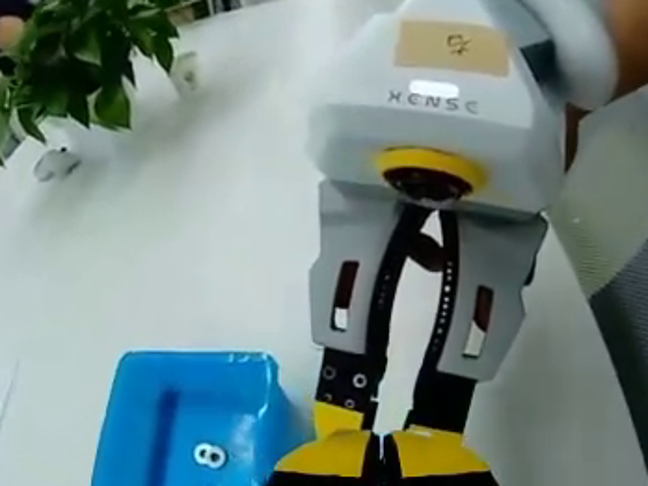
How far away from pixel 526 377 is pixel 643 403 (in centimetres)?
12.9

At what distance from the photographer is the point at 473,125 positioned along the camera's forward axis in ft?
0.244

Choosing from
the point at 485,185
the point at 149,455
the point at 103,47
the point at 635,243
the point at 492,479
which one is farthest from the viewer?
the point at 103,47

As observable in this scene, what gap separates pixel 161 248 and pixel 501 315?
36.9cm

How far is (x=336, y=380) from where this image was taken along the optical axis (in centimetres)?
14.3

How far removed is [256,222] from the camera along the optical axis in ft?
1.329

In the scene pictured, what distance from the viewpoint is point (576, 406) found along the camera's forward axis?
0.210m

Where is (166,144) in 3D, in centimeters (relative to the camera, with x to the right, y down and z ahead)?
(-25.8, -15.9, 58.9)

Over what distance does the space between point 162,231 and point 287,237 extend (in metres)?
0.158

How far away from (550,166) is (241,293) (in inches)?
11.61

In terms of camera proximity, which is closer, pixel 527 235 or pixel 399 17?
pixel 399 17

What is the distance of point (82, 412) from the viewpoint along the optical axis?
0.907 feet

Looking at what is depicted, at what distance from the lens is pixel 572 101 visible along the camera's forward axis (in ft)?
0.293

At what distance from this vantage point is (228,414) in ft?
0.849

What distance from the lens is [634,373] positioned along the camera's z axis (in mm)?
250

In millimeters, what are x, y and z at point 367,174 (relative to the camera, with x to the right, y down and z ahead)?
(12, -19, 104)

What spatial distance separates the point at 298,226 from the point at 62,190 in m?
0.482

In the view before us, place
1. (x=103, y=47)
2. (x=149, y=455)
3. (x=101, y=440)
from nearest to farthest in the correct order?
(x=101, y=440), (x=149, y=455), (x=103, y=47)

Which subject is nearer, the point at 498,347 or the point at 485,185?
the point at 485,185

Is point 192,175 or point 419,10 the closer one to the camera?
point 419,10

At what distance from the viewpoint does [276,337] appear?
0.301m

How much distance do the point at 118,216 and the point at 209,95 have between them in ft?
1.128

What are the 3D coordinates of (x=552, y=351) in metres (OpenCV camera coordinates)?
(0.165, 0.079, 0.244)
